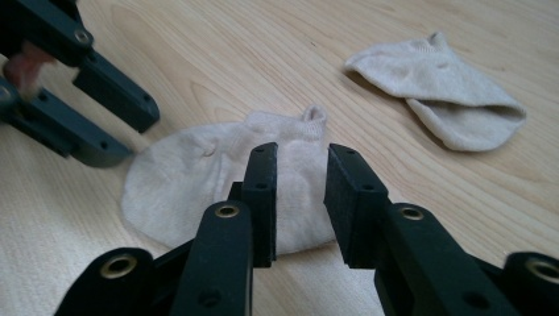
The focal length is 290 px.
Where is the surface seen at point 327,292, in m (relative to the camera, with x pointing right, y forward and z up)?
(0.022, 0.128, -0.060)

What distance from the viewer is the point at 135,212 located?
0.141m

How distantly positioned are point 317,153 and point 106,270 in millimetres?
110

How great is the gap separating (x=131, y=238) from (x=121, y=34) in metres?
0.173

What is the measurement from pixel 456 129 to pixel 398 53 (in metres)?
0.071

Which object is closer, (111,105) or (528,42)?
(111,105)

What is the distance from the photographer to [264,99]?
0.197 meters

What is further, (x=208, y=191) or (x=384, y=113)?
(x=384, y=113)

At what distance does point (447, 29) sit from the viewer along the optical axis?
27.5 cm

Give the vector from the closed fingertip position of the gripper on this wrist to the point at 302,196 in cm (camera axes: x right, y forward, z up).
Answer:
(0.2, 1.9, -0.9)

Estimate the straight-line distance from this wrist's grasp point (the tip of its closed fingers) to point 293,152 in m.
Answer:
0.036

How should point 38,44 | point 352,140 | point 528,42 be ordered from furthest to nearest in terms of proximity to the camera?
1. point 528,42
2. point 352,140
3. point 38,44

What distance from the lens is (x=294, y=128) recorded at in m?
0.156

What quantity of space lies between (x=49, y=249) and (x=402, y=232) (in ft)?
0.490

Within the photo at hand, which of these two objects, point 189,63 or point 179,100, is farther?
point 189,63

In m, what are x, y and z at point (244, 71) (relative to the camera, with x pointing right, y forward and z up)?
(-0.025, 0.212, 0.065)

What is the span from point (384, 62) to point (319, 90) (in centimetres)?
5.2

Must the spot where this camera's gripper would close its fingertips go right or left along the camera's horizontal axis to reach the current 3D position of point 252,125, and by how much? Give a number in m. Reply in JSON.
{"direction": "left", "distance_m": 0.023}

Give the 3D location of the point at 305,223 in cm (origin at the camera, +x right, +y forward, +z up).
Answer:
(1.2, 12.7, -2.9)

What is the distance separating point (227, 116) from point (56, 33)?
0.305ft

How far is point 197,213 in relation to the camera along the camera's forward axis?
0.131 meters

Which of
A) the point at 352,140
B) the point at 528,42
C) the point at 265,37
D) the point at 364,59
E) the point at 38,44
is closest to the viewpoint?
the point at 38,44

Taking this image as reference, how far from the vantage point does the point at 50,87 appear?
18.5cm

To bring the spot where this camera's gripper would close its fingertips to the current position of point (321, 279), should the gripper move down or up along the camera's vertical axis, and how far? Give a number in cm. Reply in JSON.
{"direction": "down", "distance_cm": 4.7}

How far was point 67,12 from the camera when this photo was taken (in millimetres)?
132

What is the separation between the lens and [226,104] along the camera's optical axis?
19.1cm

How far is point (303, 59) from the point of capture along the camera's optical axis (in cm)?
22.6
